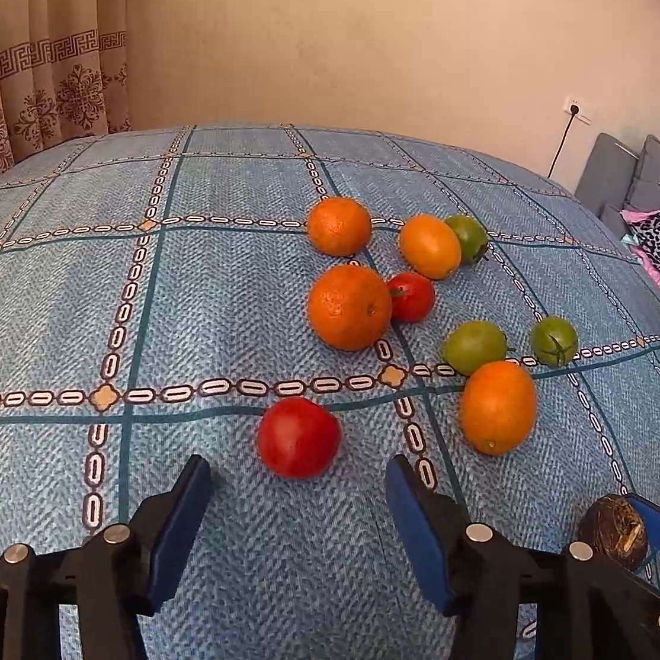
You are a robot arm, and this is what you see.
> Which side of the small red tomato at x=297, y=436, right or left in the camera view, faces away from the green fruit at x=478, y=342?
left
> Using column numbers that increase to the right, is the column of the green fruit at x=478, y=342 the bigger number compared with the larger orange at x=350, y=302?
yes
